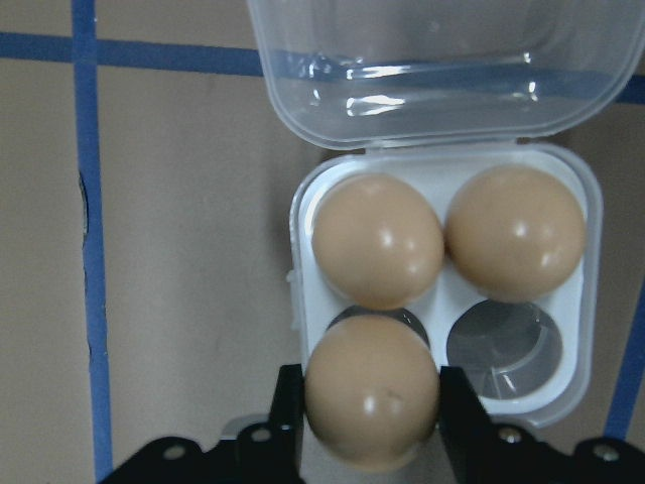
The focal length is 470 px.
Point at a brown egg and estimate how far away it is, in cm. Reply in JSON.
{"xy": [372, 392], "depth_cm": 12.7}
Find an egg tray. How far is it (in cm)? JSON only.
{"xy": [564, 304], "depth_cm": 16.1}
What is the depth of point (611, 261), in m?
0.19
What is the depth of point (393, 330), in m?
0.14
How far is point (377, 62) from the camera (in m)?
0.18
